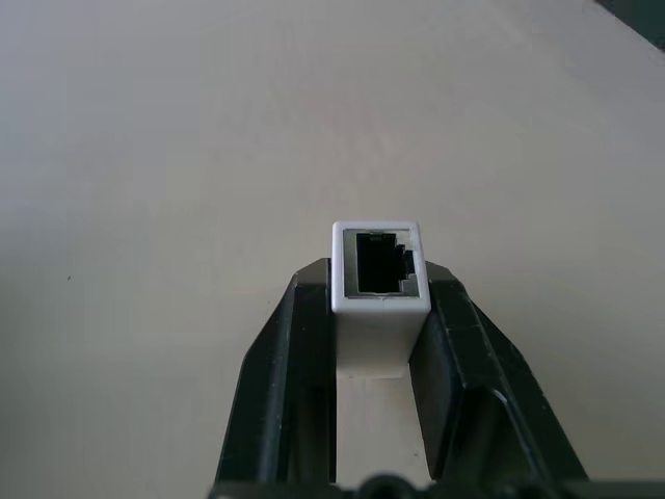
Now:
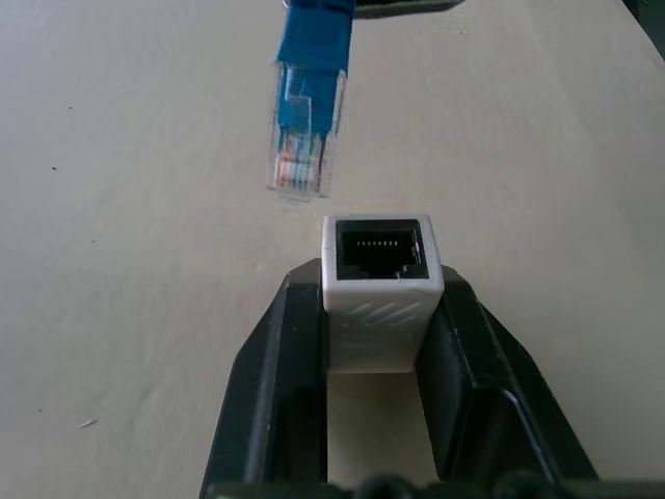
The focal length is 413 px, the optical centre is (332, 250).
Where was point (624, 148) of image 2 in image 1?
[553, 22]
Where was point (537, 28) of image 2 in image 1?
out of view
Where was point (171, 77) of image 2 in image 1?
[191, 58]
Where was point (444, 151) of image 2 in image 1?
[434, 56]
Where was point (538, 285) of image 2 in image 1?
[541, 119]
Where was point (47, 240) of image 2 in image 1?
[176, 194]
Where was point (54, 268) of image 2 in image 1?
[196, 210]
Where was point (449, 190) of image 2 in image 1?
[452, 80]
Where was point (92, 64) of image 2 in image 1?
[115, 66]
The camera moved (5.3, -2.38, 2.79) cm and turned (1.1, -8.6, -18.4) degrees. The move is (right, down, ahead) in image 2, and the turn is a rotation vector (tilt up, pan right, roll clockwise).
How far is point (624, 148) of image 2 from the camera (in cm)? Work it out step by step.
Same point in image 1: (553, 22)
Lens distortion: small
Corrected for the turn = (553, 22) rotated by (-1.1, 8.6, 18.4) degrees = (706, 107)
Disparity in x = 706 - 624 = 82 px
Pixels from centre = 706 - 332 = 374 px
Depth = (focal length * move right - pixels from centre * move ahead) / disparity = (413 * 5.3 - 374 * 2.79) / 82 = (2188.9 - 1043.46) / 82 = 1145.44 / 82 = 14.0 cm
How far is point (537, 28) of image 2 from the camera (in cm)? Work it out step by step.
Same point in image 1: out of view, so can't triangulate
Depth ~ 17.9 cm
